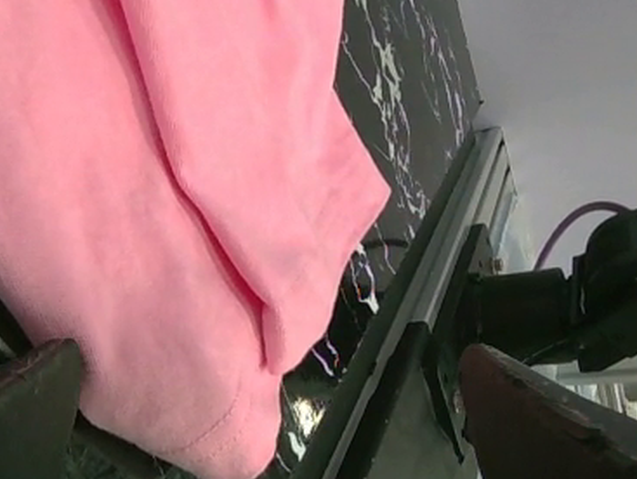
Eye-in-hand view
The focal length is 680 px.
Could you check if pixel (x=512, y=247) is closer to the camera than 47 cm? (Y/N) N.
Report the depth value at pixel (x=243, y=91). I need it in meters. I'd say 0.216 m.
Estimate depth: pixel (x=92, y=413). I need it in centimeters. It's about 15.1 cm away.
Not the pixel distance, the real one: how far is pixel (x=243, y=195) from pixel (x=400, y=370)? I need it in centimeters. About 18.9 cm.
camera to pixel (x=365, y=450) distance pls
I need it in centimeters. It's roughly 30.5 cm from the lens.
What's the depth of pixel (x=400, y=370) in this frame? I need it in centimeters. About 36.1 cm.
